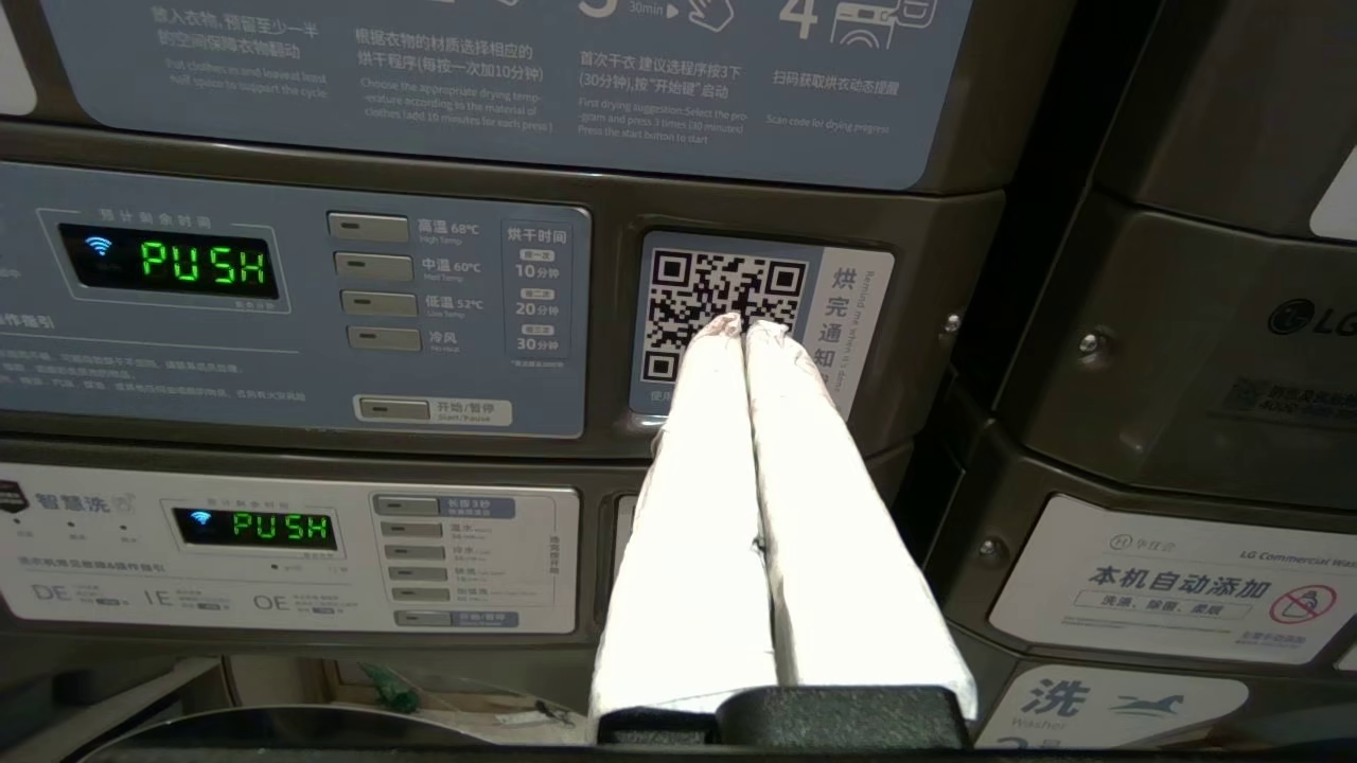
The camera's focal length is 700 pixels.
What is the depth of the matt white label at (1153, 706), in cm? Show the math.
Real size ~ 15.2 cm
Edges: (998, 706), (1239, 706)
Size in pixels = 1239 - 998 = 241 px
Depth = focal length * real size / size in pixels = 700 * 15.2 / 241 = 44.1 cm
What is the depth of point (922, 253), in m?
0.280
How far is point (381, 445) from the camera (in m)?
0.305
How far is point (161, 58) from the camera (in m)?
0.216
